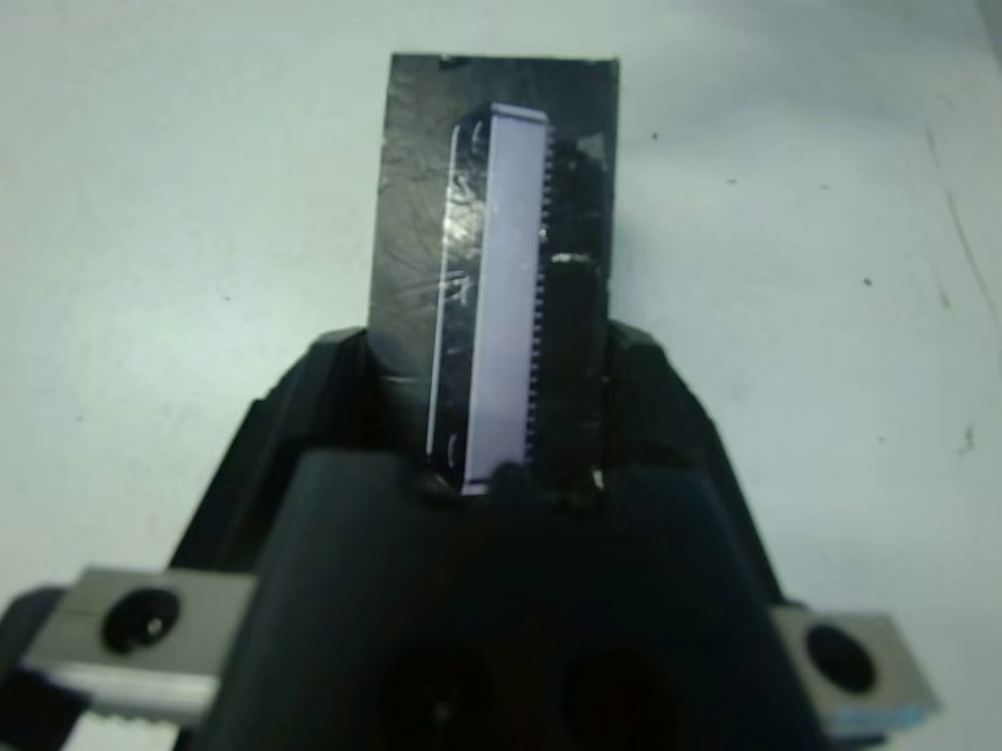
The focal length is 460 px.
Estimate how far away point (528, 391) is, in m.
0.093
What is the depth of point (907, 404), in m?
0.137
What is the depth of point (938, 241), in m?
0.156
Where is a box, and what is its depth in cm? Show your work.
Position in the image: (489, 298)
Edges: (372, 269), (607, 281)
Apparent size = sqrt((607 - 372)**2 + (281 - 269)**2) = 235 px
Physical size ~ 5.0 cm
Depth = focal length * physical size / apparent size = 460 * 5.0 / 235 = 9.8 cm
